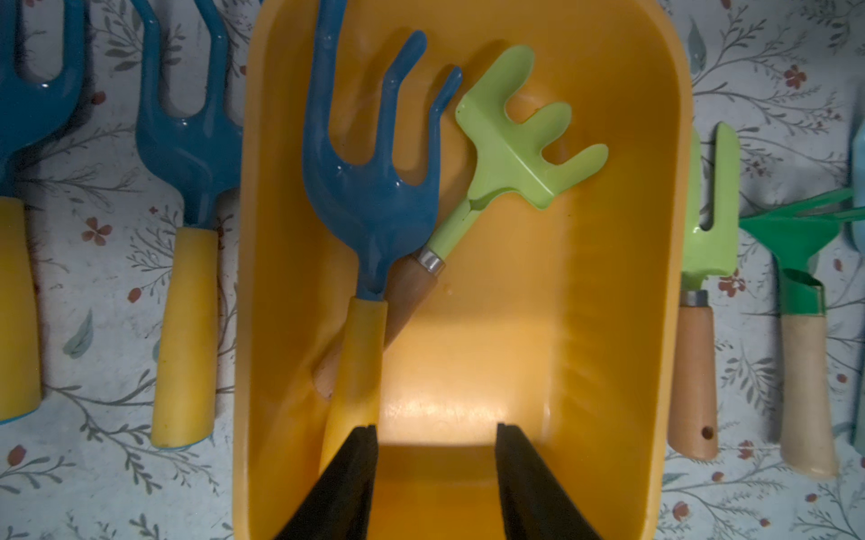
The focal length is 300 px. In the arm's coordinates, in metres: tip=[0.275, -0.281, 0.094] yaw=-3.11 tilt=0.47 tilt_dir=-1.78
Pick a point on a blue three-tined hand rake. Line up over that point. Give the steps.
Blue three-tined hand rake: pixel (375, 186)
Spot straight below the gripper: (415, 360)
Offset right in the picture ≈ -0.019 m
Offset up in the picture ≈ 0.083 m
Picture right, in the arm's axes = (cos(yaw), sin(yaw)) = (cos(-3.11), sin(-3.11)) = (-1.000, -0.032)
Picture up, in the arm's axes = (-sin(yaw), cos(yaw)) = (0.032, -1.000)
Move = offset right × picture right + offset up × picture up = -0.019 × (-1.000, -0.032) + 0.083 × (0.032, -1.000) = (0.022, -0.082) m
New position = tip + move = (0.275, -0.281) + (0.022, -0.082) = (0.297, -0.363) m
Distance to move = √(0.022² + (-0.082)²) = 0.085 m
Lined up to begin with (within 0.02 m)? 0.085 ≥ 0.02, so no
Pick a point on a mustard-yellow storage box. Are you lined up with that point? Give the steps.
Mustard-yellow storage box: pixel (631, 233)
Spot straight below the gripper: (415, 360)
Offset right in the picture ≈ 0.099 m
Offset up in the picture ≈ 0.065 m
Picture right, in the arm's axes = (cos(yaw), sin(yaw)) = (cos(-3.11), sin(-3.11)) = (-1.000, -0.032)
Picture up, in the arm's axes = (-sin(yaw), cos(yaw)) = (0.032, -1.000)
Move = offset right × picture right + offset up × picture up = 0.099 × (-1.000, -0.032) + 0.065 × (0.032, -1.000) = (-0.097, -0.068) m
New position = tip + move = (0.275, -0.281) + (-0.097, -0.068) = (0.178, -0.349) m
Distance to move = √((-0.097)² + (-0.068)²) = 0.118 m
Lined up (within 0.02 m)? 0.118 ≥ 0.02, so no
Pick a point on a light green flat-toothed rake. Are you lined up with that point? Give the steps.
Light green flat-toothed rake: pixel (514, 154)
Spot straight below the gripper: (415, 360)
Offset right in the picture ≈ 0.052 m
Offset up in the picture ≈ 0.106 m
Picture right, in the arm's axes = (cos(yaw), sin(yaw)) = (cos(-3.11), sin(-3.11)) = (-1.000, -0.032)
Picture up, in the arm's axes = (-sin(yaw), cos(yaw)) = (0.032, -1.000)
Move = offset right × picture right + offset up × picture up = 0.052 × (-1.000, -0.032) + 0.106 × (0.032, -1.000) = (-0.049, -0.108) m
New position = tip + move = (0.275, -0.281) + (-0.049, -0.108) = (0.226, -0.389) m
Distance to move = √((-0.049)² + (-0.108)²) = 0.119 m
Lined up (within 0.02 m)? 0.119 ≥ 0.02, so no
